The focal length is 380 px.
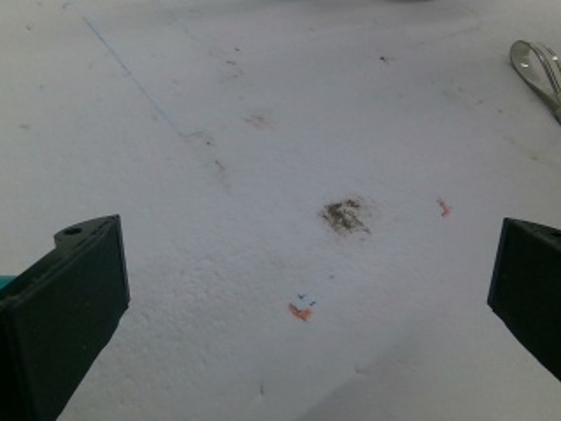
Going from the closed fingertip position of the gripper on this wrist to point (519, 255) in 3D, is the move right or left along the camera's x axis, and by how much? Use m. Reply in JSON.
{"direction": "right", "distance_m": 0.050}

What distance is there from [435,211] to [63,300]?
6.88 inches

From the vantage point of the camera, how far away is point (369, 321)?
15.0 centimetres

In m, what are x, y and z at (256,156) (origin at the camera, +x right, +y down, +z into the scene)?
(-0.012, -0.027, 0.193)

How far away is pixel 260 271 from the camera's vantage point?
154 millimetres

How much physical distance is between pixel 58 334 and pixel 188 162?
0.421 feet

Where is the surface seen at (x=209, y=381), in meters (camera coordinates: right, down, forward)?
(-0.024, 0.057, 0.125)

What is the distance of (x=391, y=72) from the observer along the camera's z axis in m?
0.270

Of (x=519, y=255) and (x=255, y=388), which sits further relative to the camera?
(x=255, y=388)

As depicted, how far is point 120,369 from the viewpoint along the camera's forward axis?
0.122 meters

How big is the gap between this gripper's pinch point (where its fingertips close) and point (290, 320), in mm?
46

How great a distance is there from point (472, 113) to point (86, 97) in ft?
0.782

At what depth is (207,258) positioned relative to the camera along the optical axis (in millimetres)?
153

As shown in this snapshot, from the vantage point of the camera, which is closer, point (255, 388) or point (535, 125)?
point (255, 388)

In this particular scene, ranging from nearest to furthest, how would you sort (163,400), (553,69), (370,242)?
1. (163,400)
2. (370,242)
3. (553,69)

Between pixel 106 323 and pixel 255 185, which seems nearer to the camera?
pixel 106 323

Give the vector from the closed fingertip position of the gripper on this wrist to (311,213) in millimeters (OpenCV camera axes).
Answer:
(8, -6, 64)

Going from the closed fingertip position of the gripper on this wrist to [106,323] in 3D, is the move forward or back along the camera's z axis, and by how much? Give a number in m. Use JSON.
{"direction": "back", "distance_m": 0.037}

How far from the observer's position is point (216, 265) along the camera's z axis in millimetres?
151

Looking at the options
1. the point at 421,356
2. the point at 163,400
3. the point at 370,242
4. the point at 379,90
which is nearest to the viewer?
the point at 163,400

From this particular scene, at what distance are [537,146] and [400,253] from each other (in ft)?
0.483

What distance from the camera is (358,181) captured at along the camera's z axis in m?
0.196

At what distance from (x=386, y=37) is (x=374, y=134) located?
4.95 inches

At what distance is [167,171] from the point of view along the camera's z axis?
6.92 inches

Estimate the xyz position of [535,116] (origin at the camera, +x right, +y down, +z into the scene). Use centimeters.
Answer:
(18.0, -6.6, 27.1)

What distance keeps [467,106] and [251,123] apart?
0.507 ft

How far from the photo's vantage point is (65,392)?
63 mm
